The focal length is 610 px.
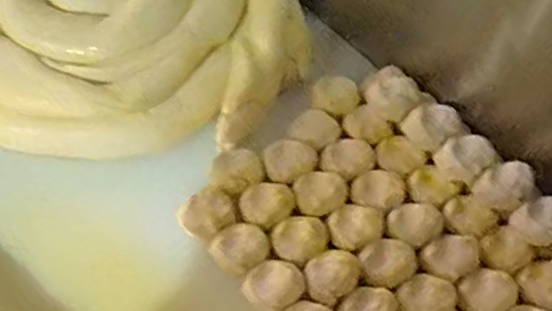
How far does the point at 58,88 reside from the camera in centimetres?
66.4

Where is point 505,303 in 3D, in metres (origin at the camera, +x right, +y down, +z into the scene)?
(0.234, 0.149, 0.625)

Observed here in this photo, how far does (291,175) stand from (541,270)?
0.920ft

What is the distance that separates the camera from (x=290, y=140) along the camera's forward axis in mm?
704

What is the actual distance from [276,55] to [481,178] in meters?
0.279

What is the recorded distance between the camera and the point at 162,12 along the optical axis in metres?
0.696

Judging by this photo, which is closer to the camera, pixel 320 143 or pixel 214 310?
pixel 214 310

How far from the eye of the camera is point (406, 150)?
2.268 ft

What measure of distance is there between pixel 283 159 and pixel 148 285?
194 mm

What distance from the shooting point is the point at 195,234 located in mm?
656

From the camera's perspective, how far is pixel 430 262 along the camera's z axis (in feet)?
2.097

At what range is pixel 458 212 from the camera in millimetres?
667

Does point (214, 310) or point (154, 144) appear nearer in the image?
point (214, 310)

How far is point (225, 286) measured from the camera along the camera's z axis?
642 mm

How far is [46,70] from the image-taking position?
2.189 feet

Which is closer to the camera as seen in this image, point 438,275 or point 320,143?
point 438,275

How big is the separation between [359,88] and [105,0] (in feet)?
1.071

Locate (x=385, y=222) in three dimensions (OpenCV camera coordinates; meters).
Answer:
(0.117, 0.071, 0.658)

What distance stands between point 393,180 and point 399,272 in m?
0.104

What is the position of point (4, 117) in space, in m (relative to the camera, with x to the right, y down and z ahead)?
(-0.291, -0.042, 0.670)

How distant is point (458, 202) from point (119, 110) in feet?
1.267
